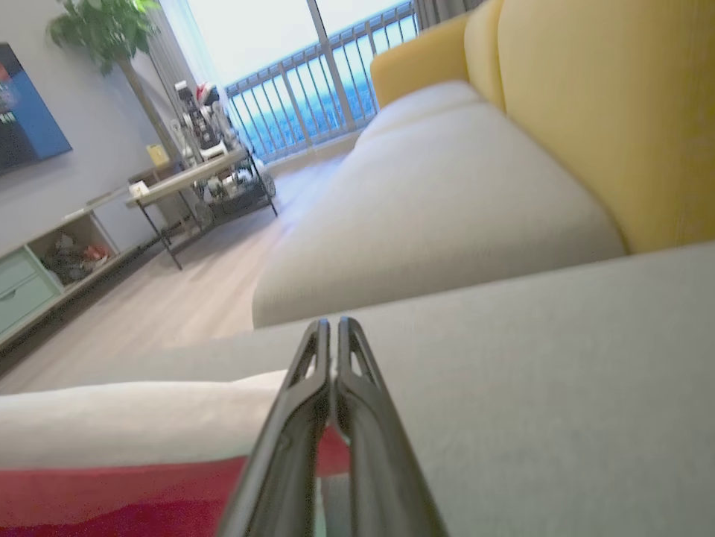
### Estimate depth: the spot at (215, 71).
a. 798.2 cm
b. 1627.8 cm
c. 391.4 cm
c

### Guess how far the spot at (704, 364) is from the lens.
a. 33.2 cm
b. 20.6 cm
b

### Which would the camera see as farther away: the spot at (141, 119) or the spot at (407, 162)?
a. the spot at (141, 119)
b. the spot at (407, 162)
a

### Checking: how far is the spot at (565, 460) from my camera right now?
a. 30.5 cm
b. 18.1 cm
b

### how far the spot at (215, 71) from the spot at (541, 132)
a. 235.6 cm
b. 398.0 cm
b

### Estimate the camera's range to the spot at (541, 132).
a. 90.0 cm
b. 45.7 cm
a

### Estimate depth: the spot at (22, 364).
a. 334.3 cm
b. 44.2 cm
c. 86.8 cm
d. 170.3 cm
d

